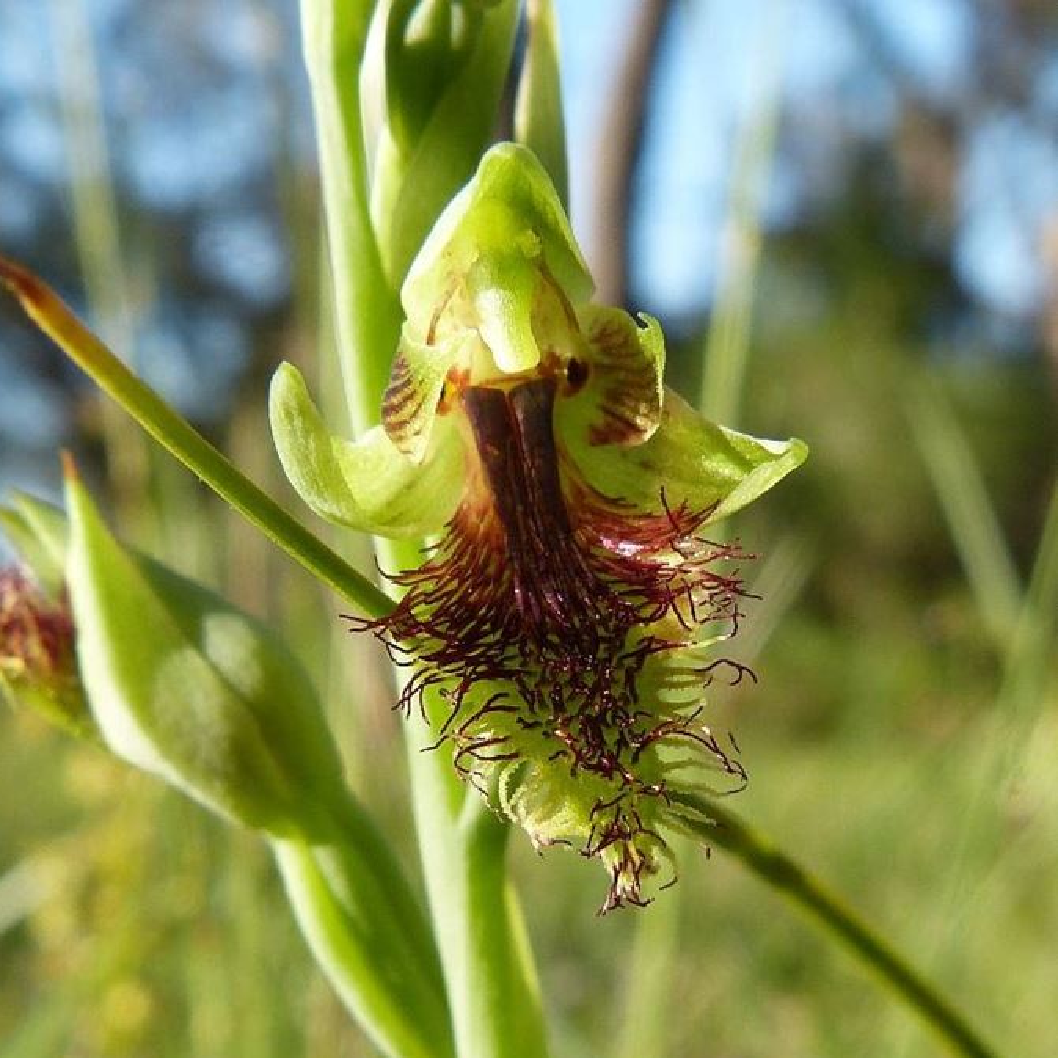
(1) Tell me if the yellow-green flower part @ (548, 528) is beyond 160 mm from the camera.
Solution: No
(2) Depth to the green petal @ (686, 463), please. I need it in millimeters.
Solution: Close to 73 mm.
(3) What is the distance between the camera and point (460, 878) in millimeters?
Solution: 76 mm, roughly.
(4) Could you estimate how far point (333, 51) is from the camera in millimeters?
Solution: The camera is 79 mm from point (333, 51).
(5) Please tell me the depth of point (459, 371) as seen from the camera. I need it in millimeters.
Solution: The depth is 74 mm.
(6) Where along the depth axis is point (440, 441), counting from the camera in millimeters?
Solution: I'd estimate 73 mm.
